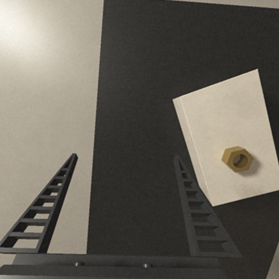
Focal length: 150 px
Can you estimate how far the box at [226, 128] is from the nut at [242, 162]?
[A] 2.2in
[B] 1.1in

[A] 2.2in

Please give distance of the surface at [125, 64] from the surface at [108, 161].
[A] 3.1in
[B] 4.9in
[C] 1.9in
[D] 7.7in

[D] 7.7in

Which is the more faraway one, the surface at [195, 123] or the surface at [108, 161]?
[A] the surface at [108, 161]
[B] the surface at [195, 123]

[A] the surface at [108, 161]

